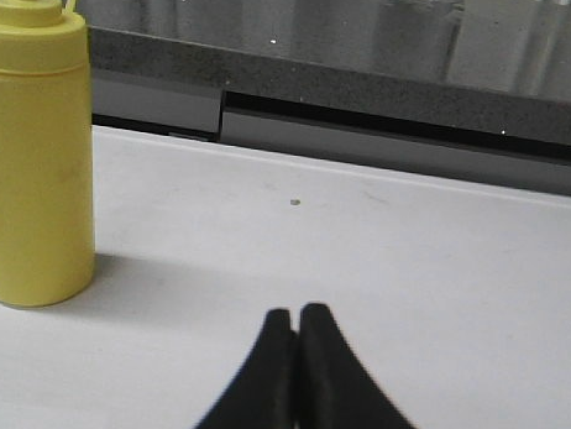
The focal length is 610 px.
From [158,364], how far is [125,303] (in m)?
0.055

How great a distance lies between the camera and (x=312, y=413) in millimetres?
87

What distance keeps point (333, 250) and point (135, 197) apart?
16.3 centimetres

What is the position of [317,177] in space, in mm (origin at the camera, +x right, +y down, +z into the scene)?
(29, -34, 558)

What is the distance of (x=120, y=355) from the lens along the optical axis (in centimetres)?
34.0

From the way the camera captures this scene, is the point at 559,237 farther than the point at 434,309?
Yes

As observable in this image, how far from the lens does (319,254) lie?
45.1 centimetres

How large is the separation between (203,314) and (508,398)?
0.184m

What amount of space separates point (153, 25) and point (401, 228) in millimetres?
298

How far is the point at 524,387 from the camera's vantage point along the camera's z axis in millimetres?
360

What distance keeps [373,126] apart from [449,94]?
81mm

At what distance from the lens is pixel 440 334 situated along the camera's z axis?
0.391 metres

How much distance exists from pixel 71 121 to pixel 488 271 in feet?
1.031

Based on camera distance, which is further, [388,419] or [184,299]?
[184,299]

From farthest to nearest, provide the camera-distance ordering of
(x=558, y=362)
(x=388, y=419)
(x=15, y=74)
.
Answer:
1. (x=558, y=362)
2. (x=15, y=74)
3. (x=388, y=419)

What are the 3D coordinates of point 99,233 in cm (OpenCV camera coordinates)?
(-13.2, 1.3, 43.7)

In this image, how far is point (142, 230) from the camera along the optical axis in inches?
17.64

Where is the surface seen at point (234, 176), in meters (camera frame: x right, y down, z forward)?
(-0.045, -0.034, 0.538)

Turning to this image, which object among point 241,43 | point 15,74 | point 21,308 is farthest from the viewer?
point 241,43

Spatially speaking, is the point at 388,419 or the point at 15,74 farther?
the point at 15,74

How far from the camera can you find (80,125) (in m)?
0.324

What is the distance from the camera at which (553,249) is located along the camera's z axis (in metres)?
0.501

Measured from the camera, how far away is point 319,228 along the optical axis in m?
0.483
